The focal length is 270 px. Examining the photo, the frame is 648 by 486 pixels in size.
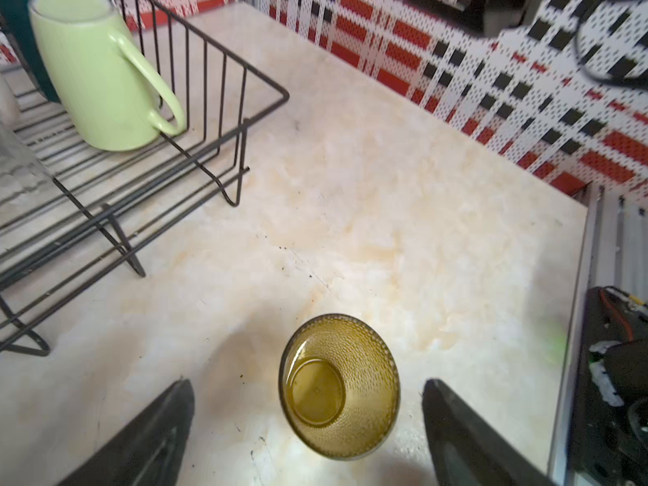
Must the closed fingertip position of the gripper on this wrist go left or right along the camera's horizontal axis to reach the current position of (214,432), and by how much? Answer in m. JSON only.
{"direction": "left", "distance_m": 0.076}

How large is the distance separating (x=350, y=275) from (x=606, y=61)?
44.1 centimetres

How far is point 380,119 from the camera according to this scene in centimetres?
43.7

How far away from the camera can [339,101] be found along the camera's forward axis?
438 mm

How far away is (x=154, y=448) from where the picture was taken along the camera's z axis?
6.9cm

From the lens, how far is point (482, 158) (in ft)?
1.437

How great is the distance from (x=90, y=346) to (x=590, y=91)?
2.164ft

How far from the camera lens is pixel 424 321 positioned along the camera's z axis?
0.923 feet

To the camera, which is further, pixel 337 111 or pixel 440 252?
pixel 337 111

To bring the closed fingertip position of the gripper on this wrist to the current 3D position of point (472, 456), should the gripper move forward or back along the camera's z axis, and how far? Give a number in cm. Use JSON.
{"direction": "back", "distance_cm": 2.4}

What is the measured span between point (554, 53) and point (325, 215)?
1.311 ft

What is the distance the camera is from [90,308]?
21.9 centimetres

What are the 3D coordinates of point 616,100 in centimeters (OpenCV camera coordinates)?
(40.1, -18.5, 40.0)

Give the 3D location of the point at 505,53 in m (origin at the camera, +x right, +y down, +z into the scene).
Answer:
(0.274, -0.270, 0.430)

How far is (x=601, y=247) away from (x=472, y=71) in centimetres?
30.9

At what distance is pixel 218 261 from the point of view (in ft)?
0.870

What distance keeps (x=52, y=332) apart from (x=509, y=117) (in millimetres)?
650

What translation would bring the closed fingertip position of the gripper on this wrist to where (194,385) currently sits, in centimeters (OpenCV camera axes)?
(-9.7, 5.5, 11.7)

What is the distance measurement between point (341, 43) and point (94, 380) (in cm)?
62.7

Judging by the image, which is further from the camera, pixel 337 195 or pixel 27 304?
pixel 337 195

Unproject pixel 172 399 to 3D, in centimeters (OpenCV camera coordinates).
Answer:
(-4.4, 4.3, 7.7)

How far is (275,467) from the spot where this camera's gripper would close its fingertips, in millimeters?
149

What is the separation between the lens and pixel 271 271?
271mm

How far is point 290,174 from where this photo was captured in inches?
13.38

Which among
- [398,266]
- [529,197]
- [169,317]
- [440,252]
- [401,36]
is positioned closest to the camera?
[169,317]

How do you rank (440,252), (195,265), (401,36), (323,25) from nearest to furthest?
1. (195,265)
2. (440,252)
3. (401,36)
4. (323,25)

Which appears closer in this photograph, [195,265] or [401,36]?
[195,265]
